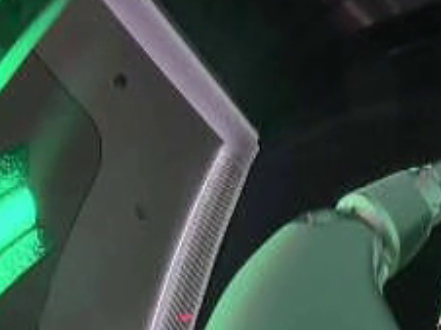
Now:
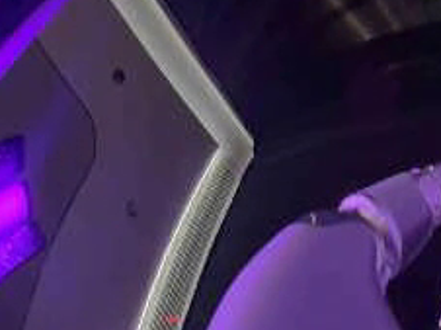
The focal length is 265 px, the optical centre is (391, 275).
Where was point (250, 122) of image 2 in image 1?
[254, 116]
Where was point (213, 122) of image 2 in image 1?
[217, 118]
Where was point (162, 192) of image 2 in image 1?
[169, 192]
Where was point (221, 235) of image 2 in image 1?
[229, 230]
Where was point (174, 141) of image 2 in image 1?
[179, 141]
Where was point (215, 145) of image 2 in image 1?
[220, 141]
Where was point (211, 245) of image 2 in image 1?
[220, 241]
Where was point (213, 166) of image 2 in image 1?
[219, 163]
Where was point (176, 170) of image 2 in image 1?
[182, 170]
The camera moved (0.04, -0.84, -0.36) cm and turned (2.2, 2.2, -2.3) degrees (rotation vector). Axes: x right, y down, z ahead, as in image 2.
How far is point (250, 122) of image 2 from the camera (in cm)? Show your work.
Same point in image 1: (254, 116)
Lens distortion: too large to triangulate
Depth by eye ~ 164.1 cm
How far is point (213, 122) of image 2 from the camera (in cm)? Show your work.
Same point in image 1: (217, 118)
Lens distortion: too large to triangulate
Depth by eye ~ 138.0 cm
